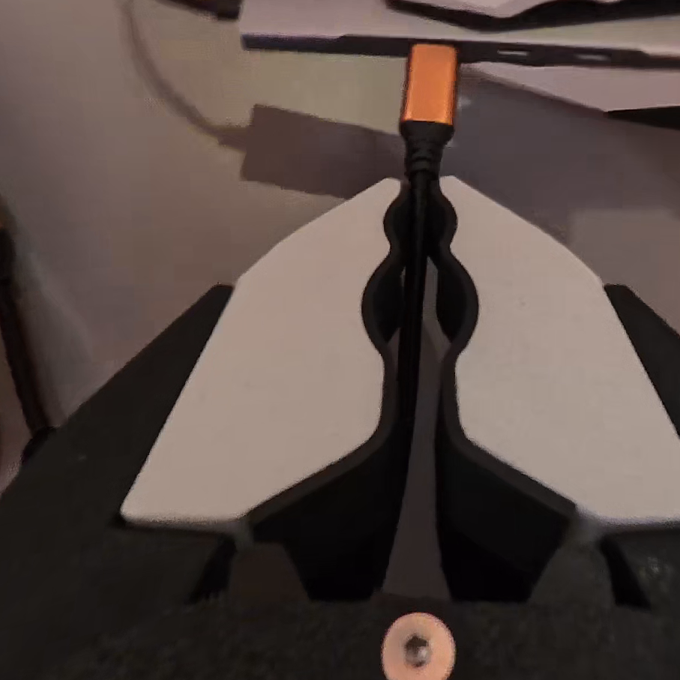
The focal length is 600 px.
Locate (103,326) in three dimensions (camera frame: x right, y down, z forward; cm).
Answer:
(-6.1, -0.6, 17.4)

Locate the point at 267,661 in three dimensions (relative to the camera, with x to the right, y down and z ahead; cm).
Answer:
(-0.5, 2.5, 5.5)

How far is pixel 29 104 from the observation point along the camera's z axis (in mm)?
173

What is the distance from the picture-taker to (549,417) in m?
0.073

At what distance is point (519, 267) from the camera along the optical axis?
95 mm

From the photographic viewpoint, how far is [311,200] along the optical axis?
178mm

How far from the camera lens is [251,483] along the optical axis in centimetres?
7.2

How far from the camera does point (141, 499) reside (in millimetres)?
72

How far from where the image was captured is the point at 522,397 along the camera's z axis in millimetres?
76

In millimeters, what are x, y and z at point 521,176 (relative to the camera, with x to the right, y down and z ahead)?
(59, -53, 182)

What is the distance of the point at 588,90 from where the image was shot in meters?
0.139

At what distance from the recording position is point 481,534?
0.078 meters
